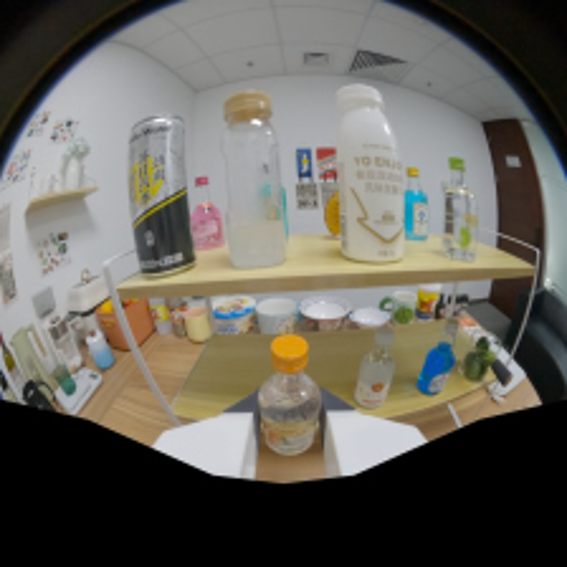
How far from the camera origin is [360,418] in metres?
0.081

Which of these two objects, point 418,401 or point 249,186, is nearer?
point 249,186

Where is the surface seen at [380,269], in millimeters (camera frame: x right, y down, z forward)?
(66, -10, 140)

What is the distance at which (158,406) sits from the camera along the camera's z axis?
0.388m

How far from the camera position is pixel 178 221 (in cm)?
16.0

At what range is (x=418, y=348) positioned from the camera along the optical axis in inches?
11.64

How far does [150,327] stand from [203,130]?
1.900 meters

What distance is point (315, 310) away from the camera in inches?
25.55

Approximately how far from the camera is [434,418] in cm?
29.4

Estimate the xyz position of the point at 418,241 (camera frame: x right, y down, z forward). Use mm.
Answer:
(171, -55, 239)

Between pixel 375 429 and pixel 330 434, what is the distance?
0.020m

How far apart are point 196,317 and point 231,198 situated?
0.542 m

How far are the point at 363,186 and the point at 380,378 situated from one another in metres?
0.176

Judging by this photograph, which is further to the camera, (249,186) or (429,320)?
(429,320)

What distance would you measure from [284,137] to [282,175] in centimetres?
36.9

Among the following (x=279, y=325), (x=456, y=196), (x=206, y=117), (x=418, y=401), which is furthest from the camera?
(x=206, y=117)

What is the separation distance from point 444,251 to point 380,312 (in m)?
0.524

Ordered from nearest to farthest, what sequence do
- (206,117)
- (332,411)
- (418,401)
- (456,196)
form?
1. (332,411)
2. (456,196)
3. (418,401)
4. (206,117)

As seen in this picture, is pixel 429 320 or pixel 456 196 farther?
pixel 429 320

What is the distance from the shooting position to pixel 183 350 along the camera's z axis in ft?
1.982

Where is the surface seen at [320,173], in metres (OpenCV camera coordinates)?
(0.316, -0.968, 1.728)

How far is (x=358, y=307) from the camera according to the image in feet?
7.003

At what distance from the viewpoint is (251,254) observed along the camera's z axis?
159 millimetres
